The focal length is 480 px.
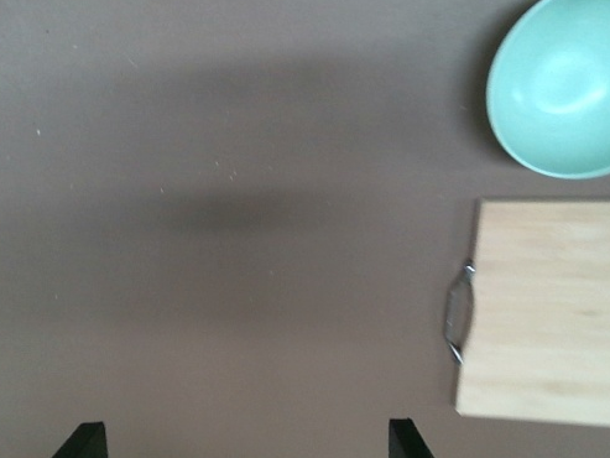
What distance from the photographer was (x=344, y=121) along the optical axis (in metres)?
0.42

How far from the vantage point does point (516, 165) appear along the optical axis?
420 millimetres

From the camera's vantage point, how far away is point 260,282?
0.49 metres

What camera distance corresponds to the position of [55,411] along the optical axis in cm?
60.2

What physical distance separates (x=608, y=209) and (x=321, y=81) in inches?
10.43

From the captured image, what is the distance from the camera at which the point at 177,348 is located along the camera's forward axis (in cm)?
53.8

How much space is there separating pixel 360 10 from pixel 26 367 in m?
0.56

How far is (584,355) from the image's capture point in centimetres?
46.4

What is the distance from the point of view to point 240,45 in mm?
412

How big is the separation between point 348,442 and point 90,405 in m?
0.33

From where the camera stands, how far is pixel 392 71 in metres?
0.41

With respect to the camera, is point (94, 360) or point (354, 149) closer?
point (354, 149)

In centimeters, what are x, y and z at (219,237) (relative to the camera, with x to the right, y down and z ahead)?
(-8.6, 0.8, 47.9)

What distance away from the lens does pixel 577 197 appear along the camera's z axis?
0.42 meters

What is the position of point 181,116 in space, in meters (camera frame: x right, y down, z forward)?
(-0.114, -0.103, 0.440)

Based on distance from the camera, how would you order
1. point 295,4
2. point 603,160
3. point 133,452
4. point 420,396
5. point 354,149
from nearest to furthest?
point 603,160 < point 295,4 < point 354,149 < point 420,396 < point 133,452

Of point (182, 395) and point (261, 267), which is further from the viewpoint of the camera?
point (182, 395)

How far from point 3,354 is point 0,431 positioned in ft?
0.47

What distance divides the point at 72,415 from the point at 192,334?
0.23 meters

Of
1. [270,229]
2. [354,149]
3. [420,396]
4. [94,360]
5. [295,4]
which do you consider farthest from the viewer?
[94,360]

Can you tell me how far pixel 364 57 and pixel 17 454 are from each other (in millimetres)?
697

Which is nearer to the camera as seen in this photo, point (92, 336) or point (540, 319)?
point (540, 319)

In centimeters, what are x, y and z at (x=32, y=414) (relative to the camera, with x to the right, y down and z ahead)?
(-36.6, 24.9, 61.0)
